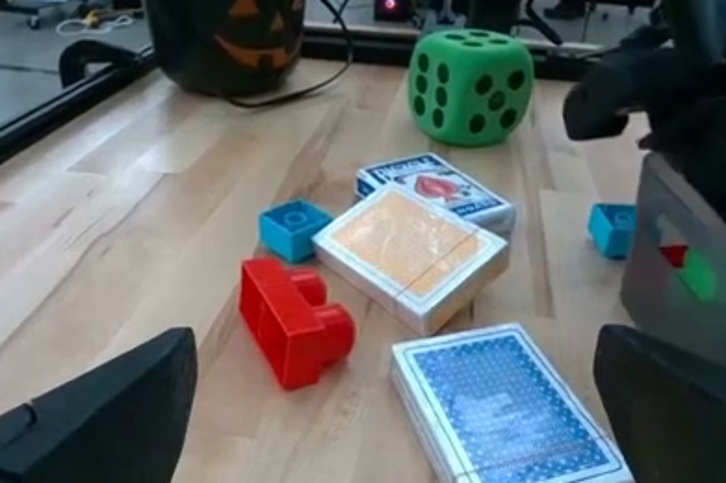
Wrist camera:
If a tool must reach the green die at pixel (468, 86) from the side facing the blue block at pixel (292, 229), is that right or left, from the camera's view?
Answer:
Left
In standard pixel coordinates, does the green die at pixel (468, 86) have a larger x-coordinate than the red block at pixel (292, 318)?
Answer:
Yes
